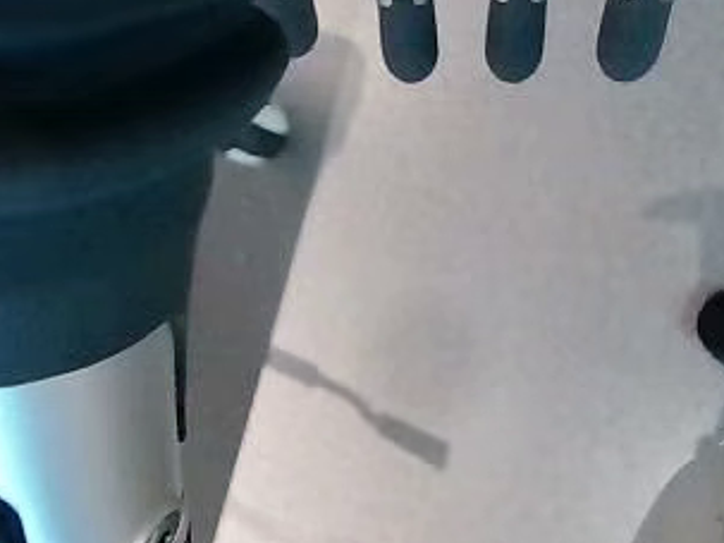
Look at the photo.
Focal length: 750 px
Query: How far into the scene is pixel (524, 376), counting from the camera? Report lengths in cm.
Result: 70.1
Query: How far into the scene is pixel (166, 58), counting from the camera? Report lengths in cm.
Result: 7.4
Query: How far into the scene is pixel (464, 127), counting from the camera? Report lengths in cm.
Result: 71.8
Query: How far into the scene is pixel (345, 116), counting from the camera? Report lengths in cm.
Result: 80.4
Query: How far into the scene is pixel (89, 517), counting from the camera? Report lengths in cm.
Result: 11.1
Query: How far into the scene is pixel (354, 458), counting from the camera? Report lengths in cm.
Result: 83.2
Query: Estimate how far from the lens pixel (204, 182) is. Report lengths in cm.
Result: 9.2
